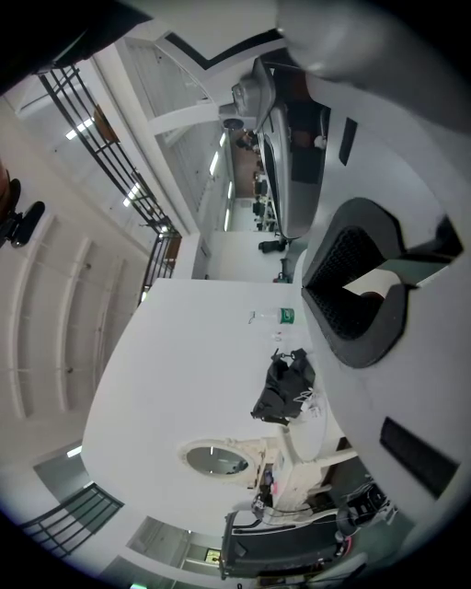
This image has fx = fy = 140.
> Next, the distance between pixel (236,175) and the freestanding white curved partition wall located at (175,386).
Just about 794.7 cm.
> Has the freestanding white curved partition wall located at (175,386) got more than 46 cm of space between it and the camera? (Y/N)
Y
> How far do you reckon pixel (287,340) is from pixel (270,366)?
~33.6 cm
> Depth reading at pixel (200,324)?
It's about 115.8 cm away.
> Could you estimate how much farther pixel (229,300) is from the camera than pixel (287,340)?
Just about 34.7 cm.
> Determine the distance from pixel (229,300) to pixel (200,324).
I get 32.7 cm.
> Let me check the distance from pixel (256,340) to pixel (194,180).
About 412.4 cm.
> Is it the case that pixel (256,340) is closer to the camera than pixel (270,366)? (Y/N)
N
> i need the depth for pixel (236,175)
Depth: 571.6 cm.
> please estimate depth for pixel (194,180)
Depth: 314.8 cm.
